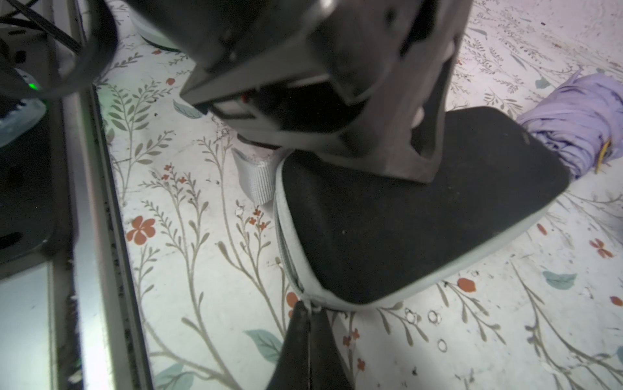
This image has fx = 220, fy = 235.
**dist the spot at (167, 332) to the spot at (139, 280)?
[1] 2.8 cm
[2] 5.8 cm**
1

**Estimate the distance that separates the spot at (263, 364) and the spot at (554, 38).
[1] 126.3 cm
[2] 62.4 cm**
2

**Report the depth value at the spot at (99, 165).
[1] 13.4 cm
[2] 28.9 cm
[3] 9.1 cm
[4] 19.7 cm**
1

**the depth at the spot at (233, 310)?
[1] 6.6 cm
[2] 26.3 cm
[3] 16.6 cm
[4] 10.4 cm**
4

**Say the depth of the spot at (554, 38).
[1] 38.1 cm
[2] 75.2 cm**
1

